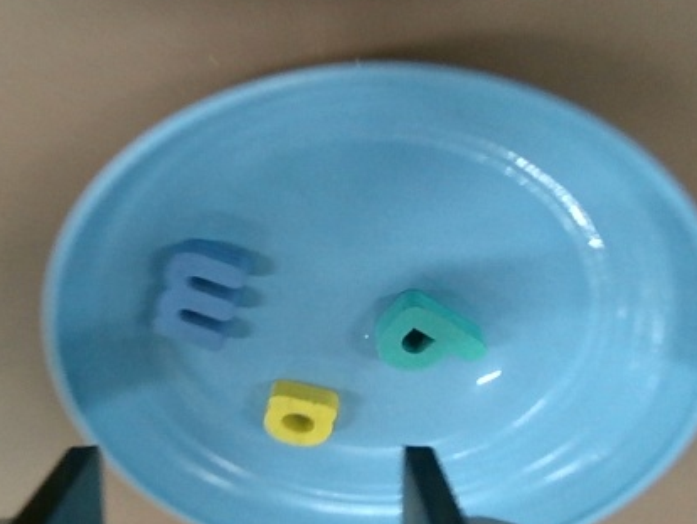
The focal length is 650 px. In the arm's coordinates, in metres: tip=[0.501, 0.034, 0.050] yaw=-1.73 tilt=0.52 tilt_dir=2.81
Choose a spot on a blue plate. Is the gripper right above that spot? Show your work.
Blue plate: at (372, 182)
Spot straight below the gripper: (276, 319)
Gap right in the picture ≈ 0.027 m
Gap up in the picture ≈ 0.050 m
Picture right, in the arm's axes = (cos(yaw), sin(yaw)) = (cos(-1.73), sin(-1.73)) = (-0.159, -0.987)
Picture up, in the arm's axes = (-sin(yaw), cos(yaw)) = (0.987, -0.159)
Move = gap right * picture right + gap up * picture up = 0.027 * (-0.159, -0.987) + 0.050 * (0.987, -0.159) = (0.045, -0.035) m
Target = tip + move = (0.501, 0.034) + (0.045, -0.035) = (0.546, -0.001) m
Length of the move = sqrt(0.045^2 + (-0.035)^2) = 0.057 m
Lined up (within 0.02 m)? 0.057 >= 0.02, so no
